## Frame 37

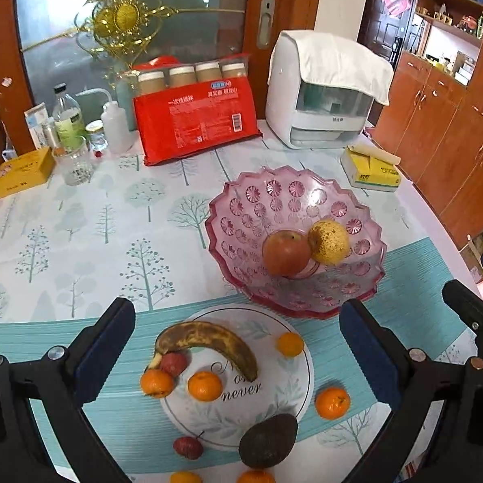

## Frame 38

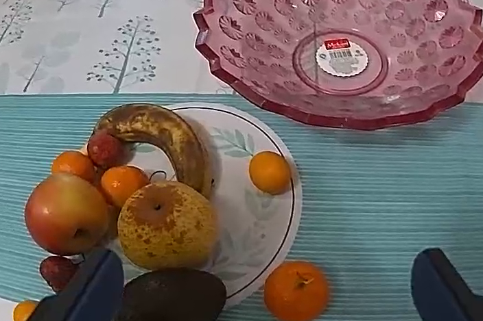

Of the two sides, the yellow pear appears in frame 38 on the left.
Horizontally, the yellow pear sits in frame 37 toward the right.
